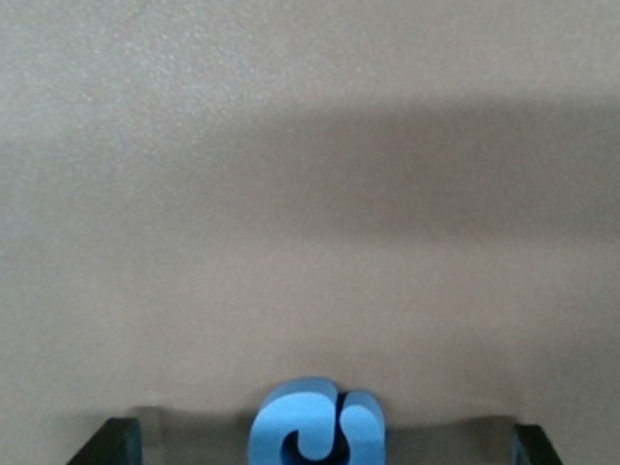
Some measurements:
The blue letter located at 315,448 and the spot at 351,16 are 10 centimetres apart.
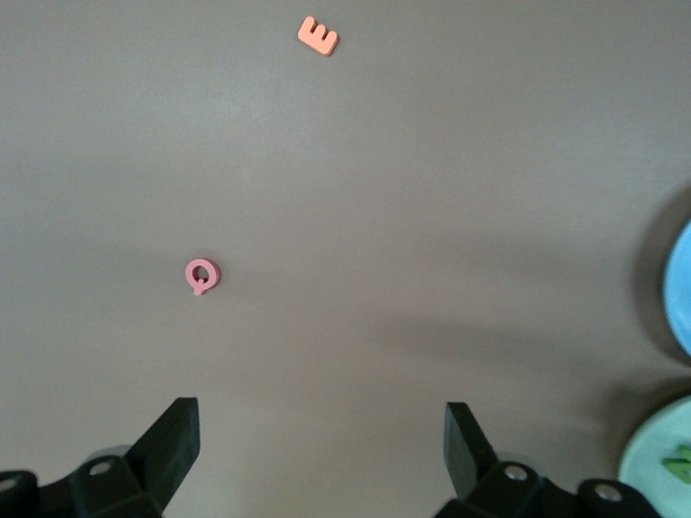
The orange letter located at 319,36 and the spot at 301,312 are 26 centimetres apart.
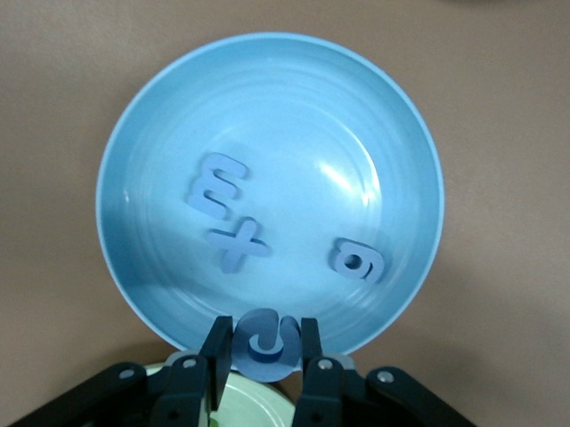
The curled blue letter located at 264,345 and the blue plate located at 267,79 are 14 centimetres apart.
